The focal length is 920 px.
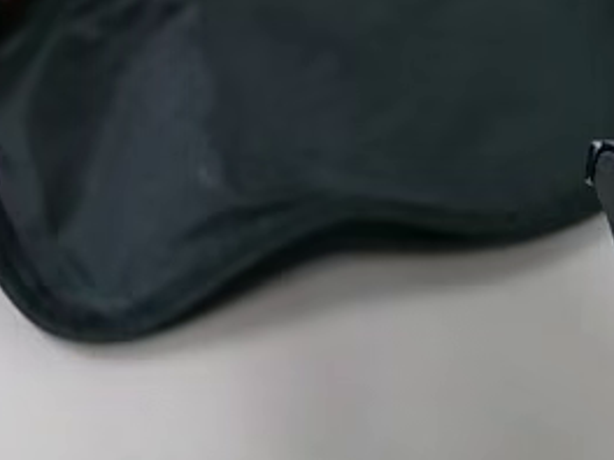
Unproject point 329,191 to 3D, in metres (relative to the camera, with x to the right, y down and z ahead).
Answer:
(0.006, -0.012, 0.283)

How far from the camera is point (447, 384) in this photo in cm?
26.0

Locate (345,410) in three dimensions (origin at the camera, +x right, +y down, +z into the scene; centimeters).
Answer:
(0.9, 4.7, 25.3)

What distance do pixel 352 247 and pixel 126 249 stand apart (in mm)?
67

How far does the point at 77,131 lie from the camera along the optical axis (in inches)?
11.43

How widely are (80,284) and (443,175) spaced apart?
117 mm

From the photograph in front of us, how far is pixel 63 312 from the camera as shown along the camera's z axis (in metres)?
0.254

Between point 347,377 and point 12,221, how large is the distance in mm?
107

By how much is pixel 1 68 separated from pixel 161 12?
0.060 meters

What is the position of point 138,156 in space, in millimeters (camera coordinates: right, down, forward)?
(-53, -23, 286)

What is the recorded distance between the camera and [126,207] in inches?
10.81

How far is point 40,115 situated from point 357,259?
0.367 ft

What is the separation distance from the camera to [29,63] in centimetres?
30.2

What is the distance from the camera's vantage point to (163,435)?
0.802 ft

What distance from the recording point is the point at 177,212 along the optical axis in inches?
10.74

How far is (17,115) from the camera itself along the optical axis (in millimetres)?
292

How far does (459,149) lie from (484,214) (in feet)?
0.086

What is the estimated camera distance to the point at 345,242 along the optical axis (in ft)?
0.924
